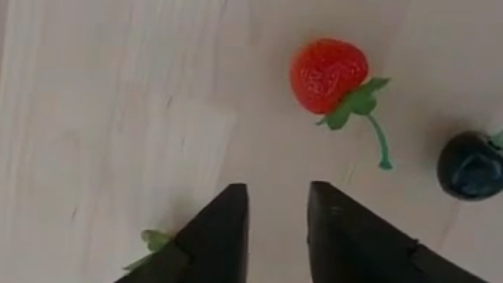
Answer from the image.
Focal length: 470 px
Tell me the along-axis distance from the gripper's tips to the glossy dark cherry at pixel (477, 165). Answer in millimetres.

45 millimetres.

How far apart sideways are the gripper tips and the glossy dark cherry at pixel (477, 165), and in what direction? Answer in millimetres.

Right by 74 millimetres.

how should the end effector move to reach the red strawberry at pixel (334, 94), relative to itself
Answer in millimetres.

Right by 26 millimetres; up by 11 millimetres; forward by 56 millimetres.

